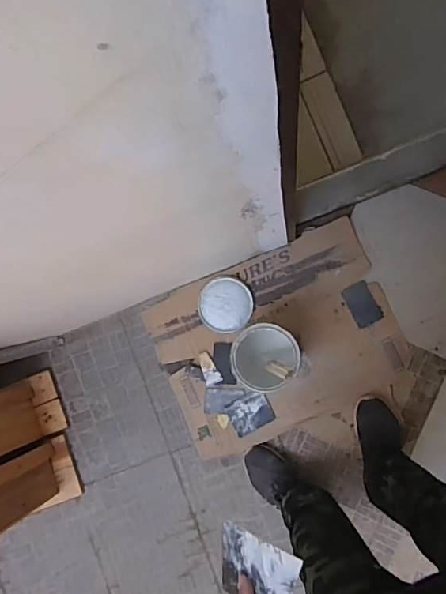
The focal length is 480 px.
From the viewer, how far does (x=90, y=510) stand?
4.814 feet

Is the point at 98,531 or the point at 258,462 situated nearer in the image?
the point at 258,462

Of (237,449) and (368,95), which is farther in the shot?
(368,95)

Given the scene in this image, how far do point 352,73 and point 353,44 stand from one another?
0.094 metres

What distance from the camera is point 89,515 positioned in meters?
1.468

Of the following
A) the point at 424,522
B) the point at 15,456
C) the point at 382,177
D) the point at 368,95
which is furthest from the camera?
the point at 368,95

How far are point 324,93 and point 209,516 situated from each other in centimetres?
136.3

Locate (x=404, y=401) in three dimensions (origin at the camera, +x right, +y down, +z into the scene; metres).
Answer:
(0.515, 0.299, 1.345)

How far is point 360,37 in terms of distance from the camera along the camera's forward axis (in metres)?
1.599

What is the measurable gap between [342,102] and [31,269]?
1120mm

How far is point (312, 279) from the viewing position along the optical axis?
4.568 feet

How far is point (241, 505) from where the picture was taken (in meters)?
1.387

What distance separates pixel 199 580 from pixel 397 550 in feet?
1.925

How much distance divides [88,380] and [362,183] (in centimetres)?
101.0

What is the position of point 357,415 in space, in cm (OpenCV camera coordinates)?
(38.0, 33.6, 134.3)

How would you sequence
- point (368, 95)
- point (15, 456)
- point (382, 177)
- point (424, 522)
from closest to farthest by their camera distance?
point (424, 522) < point (15, 456) < point (382, 177) < point (368, 95)

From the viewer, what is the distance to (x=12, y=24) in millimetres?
330

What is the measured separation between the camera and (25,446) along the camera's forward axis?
1324 mm

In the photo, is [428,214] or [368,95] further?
[368,95]

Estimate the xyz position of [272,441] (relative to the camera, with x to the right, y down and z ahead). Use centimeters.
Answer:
(14.3, 42.1, 137.4)

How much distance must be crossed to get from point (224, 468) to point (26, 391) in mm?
650

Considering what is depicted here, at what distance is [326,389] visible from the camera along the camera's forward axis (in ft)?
4.599

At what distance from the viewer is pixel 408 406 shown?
134.3 centimetres
